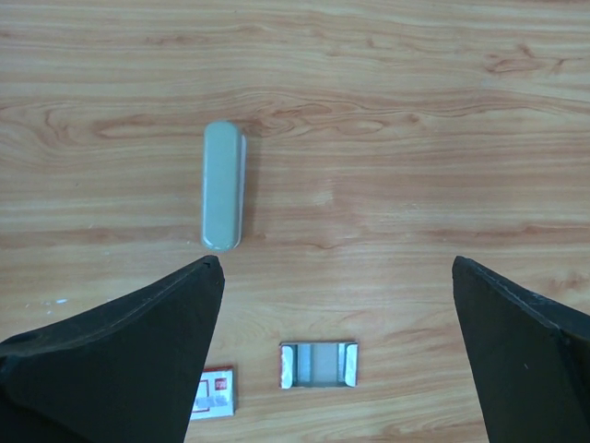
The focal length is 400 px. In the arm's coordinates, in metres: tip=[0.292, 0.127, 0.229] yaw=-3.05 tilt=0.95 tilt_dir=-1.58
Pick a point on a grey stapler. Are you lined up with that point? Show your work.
Grey stapler: pixel (224, 184)
Going straight down, the gripper lands at: (306, 255)
Offset right in the picture ≈ -0.066 m
Offset up in the picture ≈ 0.057 m
Picture right, in the arm's axes = (cos(yaw), sin(yaw)) = (cos(-3.05), sin(-3.05)) = (-0.996, -0.091)
Picture up, in the arm's axes = (-sin(yaw), cos(yaw)) = (0.091, -0.996)
Move = offset right * picture right + offset up * picture up = -0.066 * (-0.996, -0.091) + 0.057 * (0.091, -0.996) = (0.071, -0.051) m
Goal = tip + move = (0.292, 0.127) + (0.071, -0.051) = (0.363, 0.076) m
Distance to move = sqrt(0.071^2 + (-0.051)^2) = 0.087 m
Lined up (within 0.02 m)? 0.087 >= 0.02, so no
